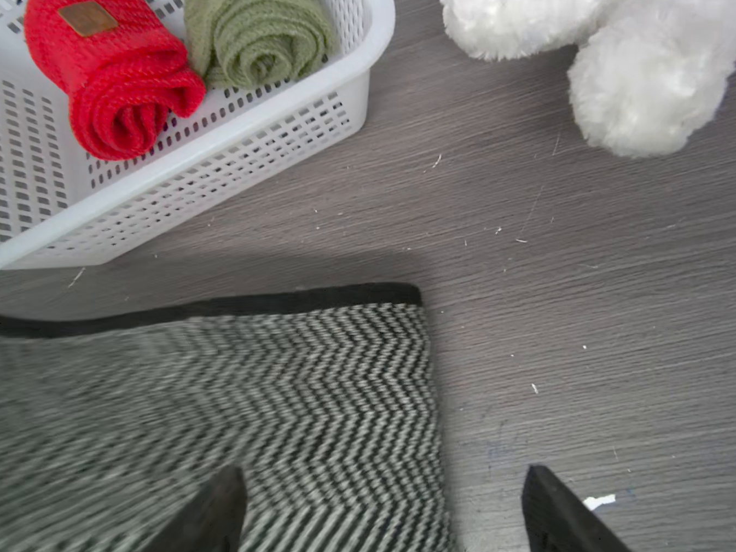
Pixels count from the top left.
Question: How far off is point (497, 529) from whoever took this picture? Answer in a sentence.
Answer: Its depth is about 231 mm.

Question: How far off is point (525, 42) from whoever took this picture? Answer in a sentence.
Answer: Its depth is about 210 mm.

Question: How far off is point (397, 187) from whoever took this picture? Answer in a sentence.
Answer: Its depth is about 292 mm.

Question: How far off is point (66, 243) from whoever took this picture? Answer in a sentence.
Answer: Its depth is about 278 mm.

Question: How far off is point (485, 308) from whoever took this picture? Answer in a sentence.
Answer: Its depth is about 257 mm.

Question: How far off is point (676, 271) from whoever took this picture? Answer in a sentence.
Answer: Its depth is about 226 mm.

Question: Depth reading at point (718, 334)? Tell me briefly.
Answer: Maybe 213 mm.

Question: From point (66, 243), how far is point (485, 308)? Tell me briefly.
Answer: Best guess: 299 mm.

